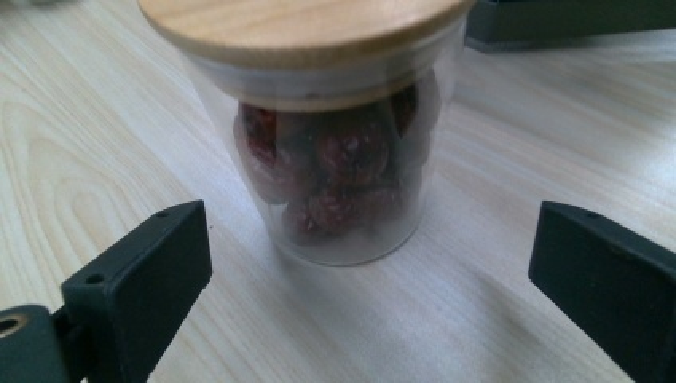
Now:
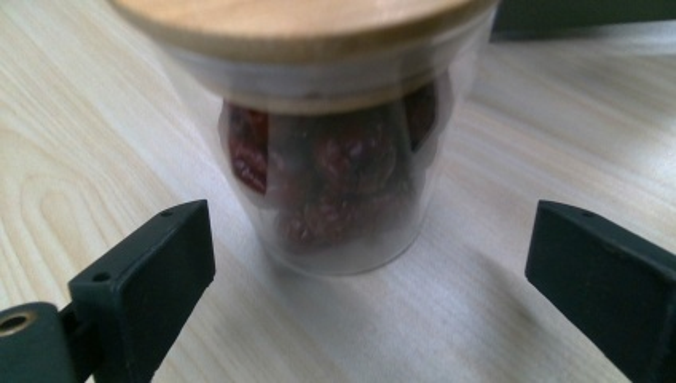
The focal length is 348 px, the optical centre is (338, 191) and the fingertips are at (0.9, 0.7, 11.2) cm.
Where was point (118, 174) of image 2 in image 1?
[142, 177]
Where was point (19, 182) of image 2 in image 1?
[54, 184]
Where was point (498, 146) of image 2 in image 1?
[491, 148]
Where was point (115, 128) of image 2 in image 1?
[139, 136]
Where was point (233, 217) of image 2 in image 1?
[246, 215]
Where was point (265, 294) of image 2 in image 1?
[274, 283]
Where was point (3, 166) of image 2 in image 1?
[39, 170]
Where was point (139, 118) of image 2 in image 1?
[160, 127]
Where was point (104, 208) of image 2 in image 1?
[129, 207]
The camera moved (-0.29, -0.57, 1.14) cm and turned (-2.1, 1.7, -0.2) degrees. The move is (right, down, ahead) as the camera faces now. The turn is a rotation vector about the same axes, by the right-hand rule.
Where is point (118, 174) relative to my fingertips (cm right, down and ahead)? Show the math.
Same point in image 1: (142, 177)
Lens distortion: small
Corrected for the turn = (142, 177) rotated by (2.1, -1.7, 0.2) degrees = (128, 163)
Shift in y = 163 - 174 = -11 px
Pixels from centre = 163 - 191 = -28 px
Depth = (focal length × move down - pixels from centre × move ahead) / shift = (348 × (-0.57) - (-28) × 1.14) / (-11) = (-198.36 - (-31.92)) / (-11) = -166.44 / (-11) = 15.1 cm
Right of the camera = (x - centre x) × depth / focal length = (118 - 338) × 15.1 / 348 = -9.5 cm
Down from the camera = (y - centre y) × depth / focal length = (174 - 191) × 15.1 / 348 = -0.7 cm
Offset = (right, down, depth) - fingertips = (-9.5, -0.7, 15.1) - (0.9, 0.7, 11.2) = (-10.4, -1.4, 3.9) cm
Between the fingers? no
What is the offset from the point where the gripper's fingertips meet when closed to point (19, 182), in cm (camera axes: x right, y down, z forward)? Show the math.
Same point in image 1: (54, 184)
Lens distortion: small
Corrected for the turn = (54, 184) rotated by (2.1, -1.7, 0.2) degrees = (36, 170)
Shift in x = 36 - 19 = 17 px
Pixels from centre = 36 - 338 = -302 px
Depth = (focal length × move right - pixels from centre × move ahead) / shift = (348 × (-0.29) - (-302) × 1.14) / 17 = (-100.92 - (-344.28)) / 17 = 243.36 / 17 = 14.3 cm
Right of the camera = (x - centre x) × depth / focal length = (19 - 338) × 14.3 / 348 = -13.1 cm
Down from the camera = (y - centre y) × depth / focal length = (182 - 191) × 14.3 / 348 = -0.4 cm
Offset = (right, down, depth) - fingertips = (-13.1, -0.4, 14.3) - (0.9, 0.7, 11.2) = (-14.0, -1.1, 3.1) cm
Between the fingers? no
